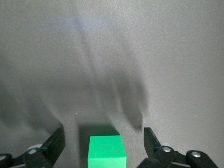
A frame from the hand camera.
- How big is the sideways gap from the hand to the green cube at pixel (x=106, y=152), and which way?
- 0.5 cm right.
